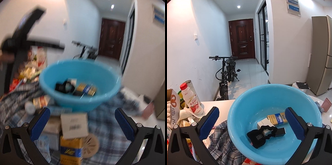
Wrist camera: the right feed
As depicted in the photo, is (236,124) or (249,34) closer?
(236,124)

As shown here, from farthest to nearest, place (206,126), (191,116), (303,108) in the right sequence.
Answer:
(191,116) > (303,108) > (206,126)

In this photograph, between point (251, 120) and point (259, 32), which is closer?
point (251, 120)

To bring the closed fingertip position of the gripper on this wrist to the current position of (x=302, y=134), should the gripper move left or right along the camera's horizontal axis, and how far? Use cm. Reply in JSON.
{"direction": "right", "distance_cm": 5.1}

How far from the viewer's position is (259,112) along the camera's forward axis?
32.5 centimetres

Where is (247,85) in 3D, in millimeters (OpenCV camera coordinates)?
(-61, 73, 1905)

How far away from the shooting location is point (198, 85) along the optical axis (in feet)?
3.230

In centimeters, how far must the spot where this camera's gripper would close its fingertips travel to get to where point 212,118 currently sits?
6.8

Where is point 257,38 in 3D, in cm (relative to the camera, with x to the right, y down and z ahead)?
(33.2, -183.9, 288.5)

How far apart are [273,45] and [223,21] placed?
2257 mm

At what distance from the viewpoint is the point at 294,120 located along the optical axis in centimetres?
7.4

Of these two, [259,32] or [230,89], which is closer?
[230,89]

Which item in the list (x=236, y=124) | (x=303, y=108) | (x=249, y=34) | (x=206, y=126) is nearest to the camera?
(x=206, y=126)

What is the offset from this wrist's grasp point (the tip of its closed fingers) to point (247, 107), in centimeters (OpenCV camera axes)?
(-1.1, 5.6, 15.6)

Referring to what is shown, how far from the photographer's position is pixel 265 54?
230.2 cm

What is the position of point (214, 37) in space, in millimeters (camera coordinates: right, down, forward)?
(-857, -1109, 1532)

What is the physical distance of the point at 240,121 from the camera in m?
0.235

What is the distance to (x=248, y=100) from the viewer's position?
290 mm

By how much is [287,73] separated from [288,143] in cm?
153.0

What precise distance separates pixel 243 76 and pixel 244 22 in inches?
107.37

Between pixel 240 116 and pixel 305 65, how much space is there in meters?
1.832

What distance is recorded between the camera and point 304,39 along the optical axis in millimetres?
1112

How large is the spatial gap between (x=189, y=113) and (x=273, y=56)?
1443 mm

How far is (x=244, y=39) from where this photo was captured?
3.362 meters

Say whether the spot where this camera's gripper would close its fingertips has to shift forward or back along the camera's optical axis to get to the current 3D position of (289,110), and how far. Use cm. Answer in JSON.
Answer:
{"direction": "back", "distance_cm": 3.8}

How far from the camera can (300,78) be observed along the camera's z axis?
1.584 metres

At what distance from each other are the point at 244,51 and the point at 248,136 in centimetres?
387.5
